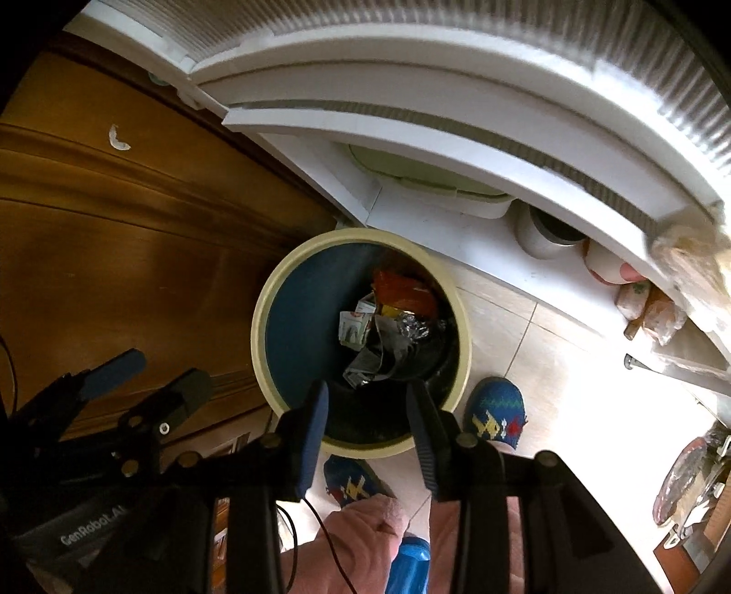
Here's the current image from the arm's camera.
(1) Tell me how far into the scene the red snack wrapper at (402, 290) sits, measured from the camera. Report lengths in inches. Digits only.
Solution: 15.0
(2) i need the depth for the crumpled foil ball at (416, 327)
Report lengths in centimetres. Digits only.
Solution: 37.6
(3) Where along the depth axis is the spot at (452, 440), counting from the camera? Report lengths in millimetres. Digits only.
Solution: 77
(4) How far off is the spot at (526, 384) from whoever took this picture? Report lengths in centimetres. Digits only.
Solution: 36.8
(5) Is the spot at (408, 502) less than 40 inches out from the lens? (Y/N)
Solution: Y
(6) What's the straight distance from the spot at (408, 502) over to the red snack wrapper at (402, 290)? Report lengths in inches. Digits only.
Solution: 14.8
